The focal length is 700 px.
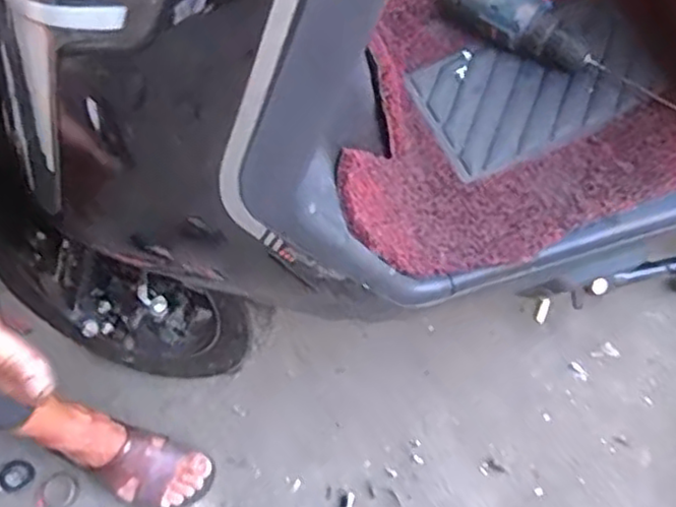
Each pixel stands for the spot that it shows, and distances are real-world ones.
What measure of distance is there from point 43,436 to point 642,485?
29.86 inches

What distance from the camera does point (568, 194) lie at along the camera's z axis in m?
0.701

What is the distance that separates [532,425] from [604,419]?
0.101 meters

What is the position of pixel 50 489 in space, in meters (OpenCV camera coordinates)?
(-0.372, 0.307, 0.922)

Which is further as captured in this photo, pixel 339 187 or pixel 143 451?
pixel 143 451

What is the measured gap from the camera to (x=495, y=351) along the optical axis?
3.306 feet

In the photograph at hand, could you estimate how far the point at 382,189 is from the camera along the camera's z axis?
0.678 metres

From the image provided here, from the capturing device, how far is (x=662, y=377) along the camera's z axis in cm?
97.7

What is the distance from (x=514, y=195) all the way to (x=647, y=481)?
18.83 inches

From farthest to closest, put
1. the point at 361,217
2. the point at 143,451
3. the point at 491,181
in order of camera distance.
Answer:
the point at 143,451 → the point at 491,181 → the point at 361,217

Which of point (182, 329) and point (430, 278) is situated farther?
point (182, 329)

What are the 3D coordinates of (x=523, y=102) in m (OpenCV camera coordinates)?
(0.205, -0.167, 0.765)

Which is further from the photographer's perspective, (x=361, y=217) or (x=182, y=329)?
(x=182, y=329)

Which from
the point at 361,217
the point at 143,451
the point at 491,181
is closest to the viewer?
the point at 361,217

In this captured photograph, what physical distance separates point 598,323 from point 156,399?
64.7 cm

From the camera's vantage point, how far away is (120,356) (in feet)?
3.126

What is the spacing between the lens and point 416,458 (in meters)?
0.937

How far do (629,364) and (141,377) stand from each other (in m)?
0.698

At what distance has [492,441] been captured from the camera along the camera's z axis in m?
0.948

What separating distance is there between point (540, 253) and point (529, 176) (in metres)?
0.087

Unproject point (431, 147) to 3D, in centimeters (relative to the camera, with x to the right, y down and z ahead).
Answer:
(10.1, -11.3, 74.4)

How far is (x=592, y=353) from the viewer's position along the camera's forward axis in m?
0.999

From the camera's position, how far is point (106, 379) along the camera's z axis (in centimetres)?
99.6
